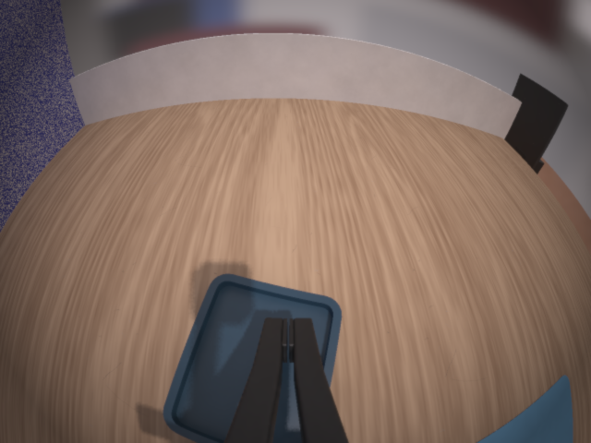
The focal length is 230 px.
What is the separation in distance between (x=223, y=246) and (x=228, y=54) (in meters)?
0.33

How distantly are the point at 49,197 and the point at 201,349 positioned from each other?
1.064ft

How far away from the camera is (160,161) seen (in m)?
0.24

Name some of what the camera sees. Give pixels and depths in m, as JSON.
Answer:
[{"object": "tray", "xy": [233, 353], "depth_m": 0.120}]

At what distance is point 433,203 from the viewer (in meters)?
0.22

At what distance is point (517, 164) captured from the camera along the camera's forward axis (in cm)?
33.5

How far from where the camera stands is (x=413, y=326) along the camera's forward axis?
13.7 cm

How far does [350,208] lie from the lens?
20.7 centimetres

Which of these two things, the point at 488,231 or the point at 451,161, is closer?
the point at 488,231

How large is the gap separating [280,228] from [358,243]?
0.212 ft

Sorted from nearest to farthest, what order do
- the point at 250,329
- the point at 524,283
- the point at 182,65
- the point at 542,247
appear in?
the point at 250,329 < the point at 524,283 < the point at 542,247 < the point at 182,65

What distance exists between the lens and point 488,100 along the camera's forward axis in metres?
0.35

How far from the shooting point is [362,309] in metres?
0.15

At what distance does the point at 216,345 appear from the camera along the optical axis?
0.400 feet

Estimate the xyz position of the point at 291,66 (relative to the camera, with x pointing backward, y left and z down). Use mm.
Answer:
(-337, 7, -264)

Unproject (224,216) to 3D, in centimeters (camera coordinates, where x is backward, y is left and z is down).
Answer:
(-19.3, 6.0, -0.4)

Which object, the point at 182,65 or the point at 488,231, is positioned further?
the point at 182,65

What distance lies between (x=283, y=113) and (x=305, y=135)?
0.08 meters
